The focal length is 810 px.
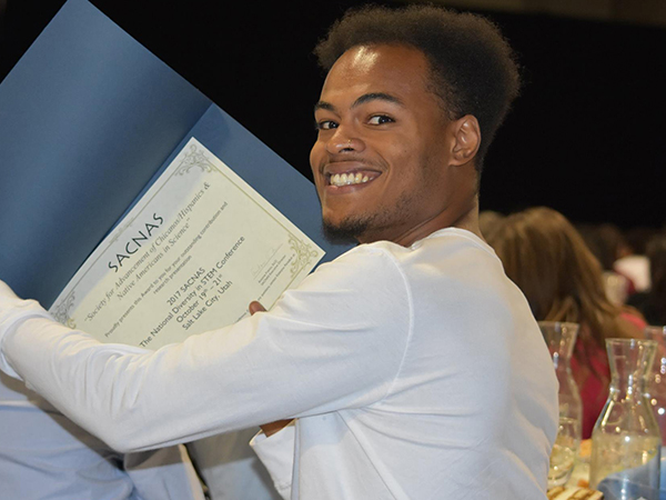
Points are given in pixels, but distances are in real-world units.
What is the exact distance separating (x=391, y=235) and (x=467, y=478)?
0.39 metres

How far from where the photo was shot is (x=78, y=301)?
1.35 meters

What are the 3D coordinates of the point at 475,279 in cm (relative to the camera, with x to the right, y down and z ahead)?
(19, 4, 107)

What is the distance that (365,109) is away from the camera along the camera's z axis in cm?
119

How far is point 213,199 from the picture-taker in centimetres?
139

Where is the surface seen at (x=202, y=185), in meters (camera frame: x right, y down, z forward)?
(-0.23, -0.11, 1.39)

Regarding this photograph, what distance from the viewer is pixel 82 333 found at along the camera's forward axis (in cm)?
110

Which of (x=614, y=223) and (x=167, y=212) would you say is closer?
(x=167, y=212)

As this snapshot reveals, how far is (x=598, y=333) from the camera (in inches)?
96.4

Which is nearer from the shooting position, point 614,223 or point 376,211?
point 376,211

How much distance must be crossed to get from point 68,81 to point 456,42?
24.0 inches

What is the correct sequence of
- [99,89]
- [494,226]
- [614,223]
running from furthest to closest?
[614,223] → [494,226] → [99,89]

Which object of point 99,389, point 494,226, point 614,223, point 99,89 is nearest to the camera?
point 99,389

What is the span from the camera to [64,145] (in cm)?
127

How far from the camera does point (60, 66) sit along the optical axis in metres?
1.25

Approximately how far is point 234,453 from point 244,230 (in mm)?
442

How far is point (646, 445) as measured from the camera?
4.89ft

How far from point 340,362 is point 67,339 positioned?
14.5 inches

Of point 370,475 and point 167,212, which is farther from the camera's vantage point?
point 167,212

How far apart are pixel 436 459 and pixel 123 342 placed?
588mm

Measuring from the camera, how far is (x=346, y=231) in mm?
1227

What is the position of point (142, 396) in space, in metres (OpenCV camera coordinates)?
(-0.24, 0.18, 1.00)

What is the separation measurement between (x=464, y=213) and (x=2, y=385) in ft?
2.84
